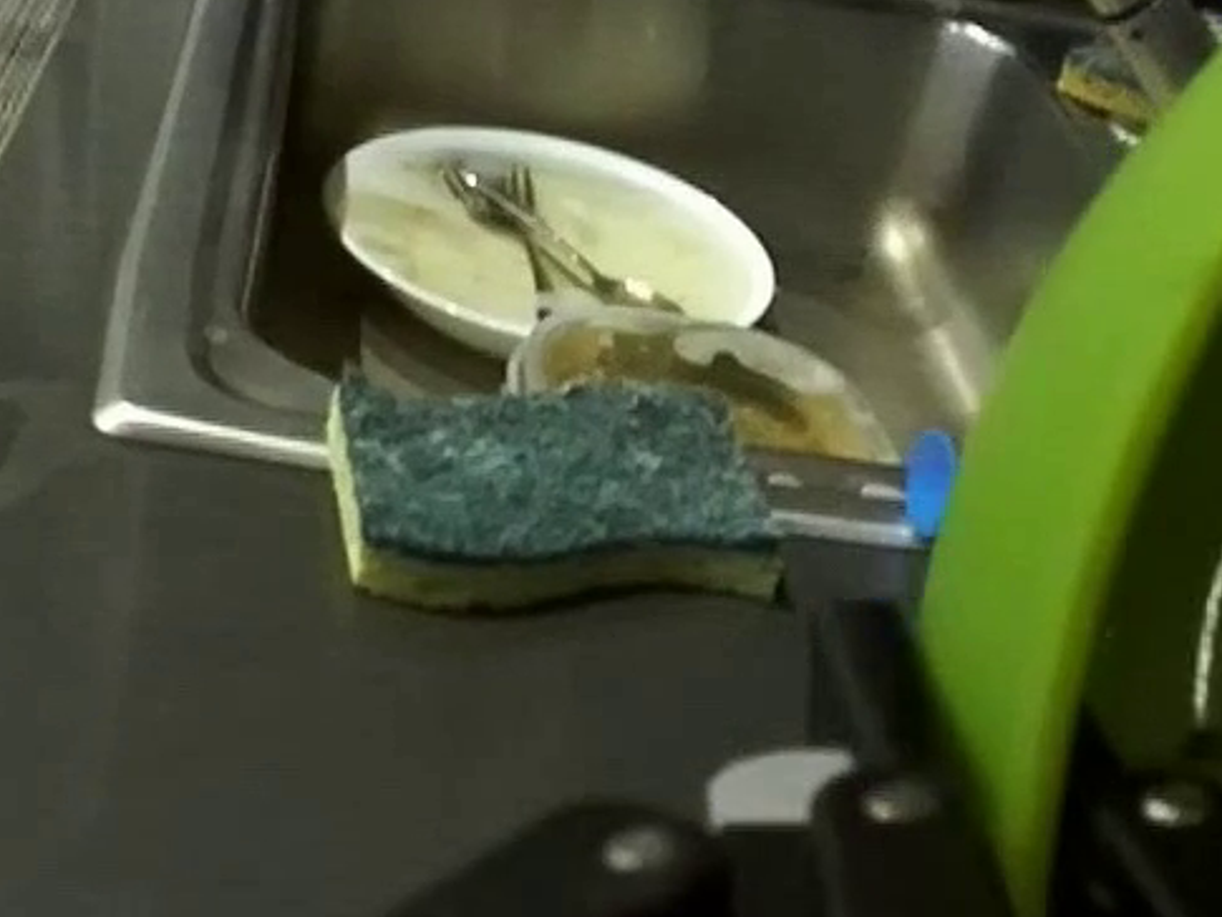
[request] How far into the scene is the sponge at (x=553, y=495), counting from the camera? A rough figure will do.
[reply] 46 cm or so.
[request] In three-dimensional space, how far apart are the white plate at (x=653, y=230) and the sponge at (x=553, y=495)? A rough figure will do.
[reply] Estimated: 48 cm.
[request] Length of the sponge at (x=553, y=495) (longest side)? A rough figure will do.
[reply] around 11 cm
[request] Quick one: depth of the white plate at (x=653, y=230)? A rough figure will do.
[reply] Depth: 92 cm.
